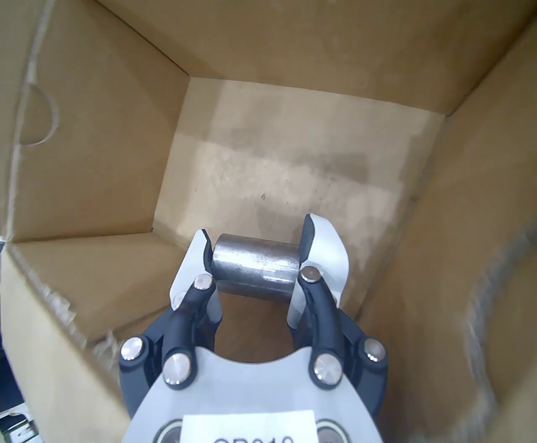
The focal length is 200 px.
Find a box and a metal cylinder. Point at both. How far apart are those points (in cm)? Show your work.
Box: pixel (148, 123), depth ≈ 23.9 cm
Metal cylinder: pixel (248, 267), depth ≈ 11.1 cm
Difference in the image plane ≈ 19.3 cm
Depth difference = 23.9 - 11.1 = 12.8 cm
Distance = sqrt(difference in the image plane^2 + depth difference^2) = sqrt(19.3^2 + 12.8^2) = 23.2 cm
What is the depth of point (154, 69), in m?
0.222
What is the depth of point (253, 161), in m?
0.227
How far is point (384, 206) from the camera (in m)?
0.179
